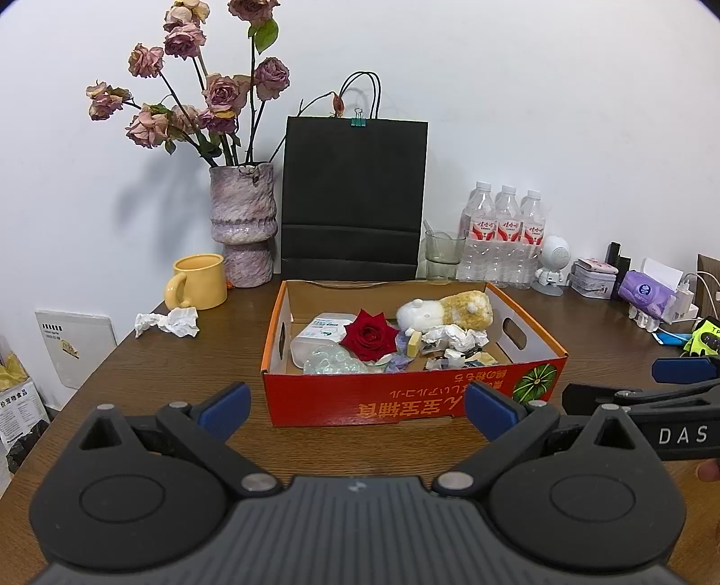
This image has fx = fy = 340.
Along the viewing direction, how far away is pixel (323, 253)? Round it. Answer in a sentence.
=> The camera sees pixel (323, 253) at a depth of 61 cm.
Is pixel (468, 132) further back in the scene than pixel (342, 305)?
=> yes
Is the separation between pixel (301, 110) and the camera under 30 cm?
=> no
Is pixel (120, 213) further away from the camera than pixel (197, 343)?
=> yes
Pixel (323, 253) is how far from pixel (468, 132)? Round it. Answer in a sentence.
=> Pixel (468, 132) and pixel (323, 253) sit about 40 cm from each other.
At what distance from the camera does pixel (454, 178) appear? Round it. Answer in a sentence.
=> From the look of it, pixel (454, 178) is 67 cm from the camera.
How distant is pixel (197, 343) from pixel (120, 213)? Round it. Answer in a sentence.
=> Pixel (120, 213) and pixel (197, 343) sit about 52 cm from each other.
